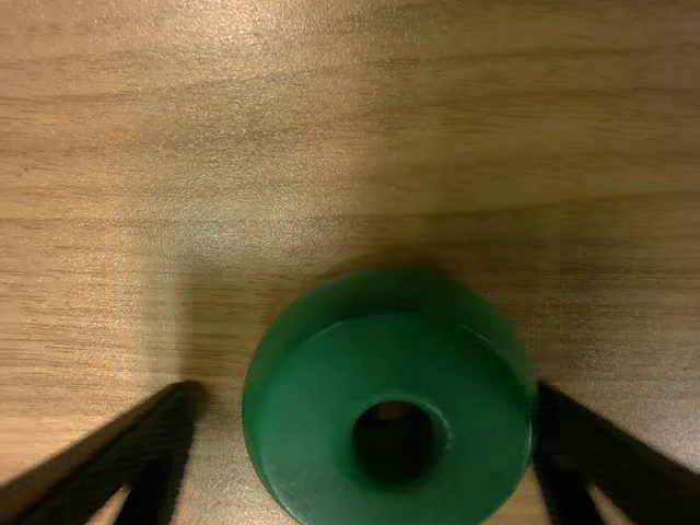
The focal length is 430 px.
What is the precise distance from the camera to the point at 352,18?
0.245 feet

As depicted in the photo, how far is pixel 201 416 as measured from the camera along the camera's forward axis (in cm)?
7.1

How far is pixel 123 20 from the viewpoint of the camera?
74mm

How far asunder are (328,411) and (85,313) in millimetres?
56

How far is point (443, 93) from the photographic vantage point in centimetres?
7.8

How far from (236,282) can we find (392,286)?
33 mm

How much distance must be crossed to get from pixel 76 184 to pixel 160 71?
0.027m

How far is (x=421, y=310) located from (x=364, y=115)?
37 millimetres

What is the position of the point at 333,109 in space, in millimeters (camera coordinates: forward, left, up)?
(79, 4, 28)

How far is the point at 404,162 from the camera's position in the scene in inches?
3.21

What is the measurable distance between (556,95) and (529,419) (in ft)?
0.192

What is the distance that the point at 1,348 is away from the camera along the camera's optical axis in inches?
3.54

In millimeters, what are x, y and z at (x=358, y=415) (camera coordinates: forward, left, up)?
(73, -1, -26)

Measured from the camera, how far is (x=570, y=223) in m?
0.085

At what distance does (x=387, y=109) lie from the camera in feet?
0.259

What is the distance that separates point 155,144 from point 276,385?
0.050 metres

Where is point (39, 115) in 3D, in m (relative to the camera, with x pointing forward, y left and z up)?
(0.078, 0.058, 0.027)

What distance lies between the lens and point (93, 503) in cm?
6.1
